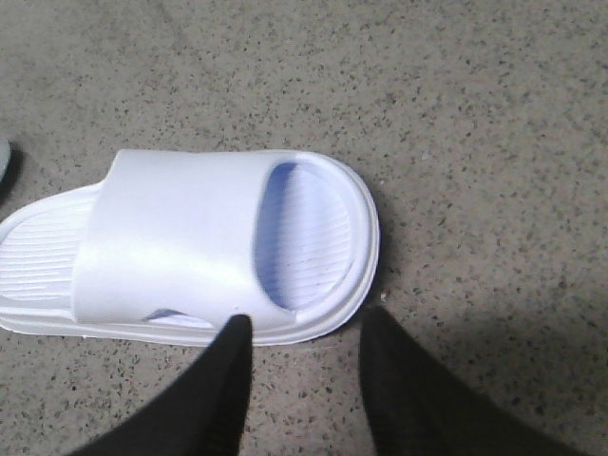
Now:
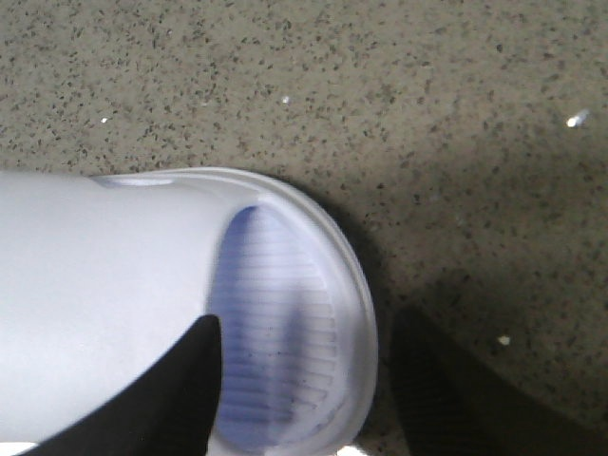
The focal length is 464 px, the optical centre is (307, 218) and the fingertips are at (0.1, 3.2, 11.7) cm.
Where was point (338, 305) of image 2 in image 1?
[352, 218]
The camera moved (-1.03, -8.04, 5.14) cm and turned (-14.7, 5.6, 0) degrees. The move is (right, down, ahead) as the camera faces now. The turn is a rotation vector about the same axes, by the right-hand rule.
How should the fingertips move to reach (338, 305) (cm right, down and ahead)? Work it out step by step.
In image 1: (352, 218)
Lens distortion: small
Corrected for the turn = (352, 218) rotated by (14.7, -5.6, 0) degrees = (307, 96)
Shift in y = 96 − 305 = -209 px
Pixels from centre = 96 − 218 = -122 px
Depth = (focal length × move down − pixels from centre × move ahead) / shift = (464 × (-8.04) − (-122) × 5.14) / (-209) = (-3730.56 − (-627.08)) / (-209) = -3103.48 / (-209) = 14.8 cm
Right of the camera = (x − centre x) × depth / focal length = (338 − 307) × 14.8 / 464 = 1.0 cm
Down from the camera = (y − centre y) × depth / focal length = (305 − 218) × 14.8 / 464 = 2.8 cm
From the fingertips = (right, down, depth) − fingertips = (1.0, 2.8, 14.8) − (0.1, 3.2, 11.7) = (0.9, -0.4, 3.1) cm
If I closed now, would that point be between the fingertips? no
